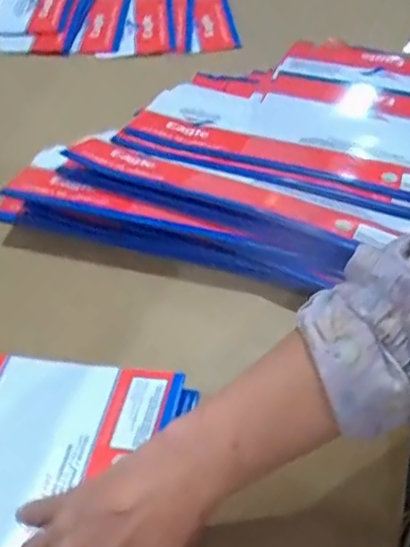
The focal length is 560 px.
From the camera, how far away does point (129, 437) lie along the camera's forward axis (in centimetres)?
41.1

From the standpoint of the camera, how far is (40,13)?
784mm

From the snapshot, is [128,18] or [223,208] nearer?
[223,208]

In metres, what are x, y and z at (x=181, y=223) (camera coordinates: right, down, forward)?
(-0.020, -0.044, 0.505)

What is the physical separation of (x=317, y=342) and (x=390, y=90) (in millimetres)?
459

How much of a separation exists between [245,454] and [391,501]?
0.141m

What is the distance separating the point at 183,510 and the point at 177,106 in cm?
45.3

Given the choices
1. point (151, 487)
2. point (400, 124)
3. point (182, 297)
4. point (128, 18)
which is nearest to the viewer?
point (151, 487)

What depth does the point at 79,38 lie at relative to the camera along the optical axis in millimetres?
753

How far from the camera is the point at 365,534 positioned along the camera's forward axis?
369mm

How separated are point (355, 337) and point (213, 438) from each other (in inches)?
3.85

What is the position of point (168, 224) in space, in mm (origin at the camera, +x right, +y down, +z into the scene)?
(-32, -44, 509)

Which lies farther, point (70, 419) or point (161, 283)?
point (161, 283)

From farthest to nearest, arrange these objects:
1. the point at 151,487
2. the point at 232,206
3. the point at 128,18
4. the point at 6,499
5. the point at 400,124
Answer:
1. the point at 128,18
2. the point at 400,124
3. the point at 232,206
4. the point at 6,499
5. the point at 151,487

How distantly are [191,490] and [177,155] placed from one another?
34.8 cm

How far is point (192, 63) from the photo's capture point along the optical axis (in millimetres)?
721

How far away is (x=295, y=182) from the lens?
1.731 ft

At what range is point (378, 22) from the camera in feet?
3.311

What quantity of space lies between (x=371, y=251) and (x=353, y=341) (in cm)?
6.5

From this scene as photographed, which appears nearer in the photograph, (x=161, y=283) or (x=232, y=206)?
(x=232, y=206)

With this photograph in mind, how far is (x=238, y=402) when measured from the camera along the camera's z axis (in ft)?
1.065

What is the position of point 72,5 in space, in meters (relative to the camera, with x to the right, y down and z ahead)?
(-0.177, -0.361, 0.777)

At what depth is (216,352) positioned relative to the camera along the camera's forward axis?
0.536 m
